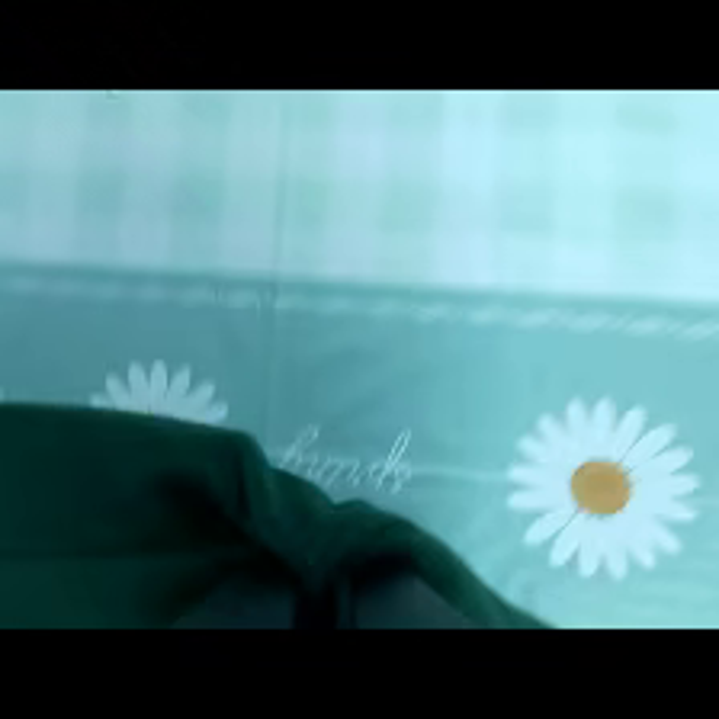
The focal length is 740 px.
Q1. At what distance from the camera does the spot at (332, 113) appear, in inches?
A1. 21.7

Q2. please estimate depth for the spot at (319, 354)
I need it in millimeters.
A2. 542

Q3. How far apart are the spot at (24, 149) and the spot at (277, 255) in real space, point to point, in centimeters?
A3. 22.3

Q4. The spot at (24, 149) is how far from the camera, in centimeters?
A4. 58.3

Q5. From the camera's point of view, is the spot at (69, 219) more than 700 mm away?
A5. Nope

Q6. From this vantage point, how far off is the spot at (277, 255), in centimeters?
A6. 55.0

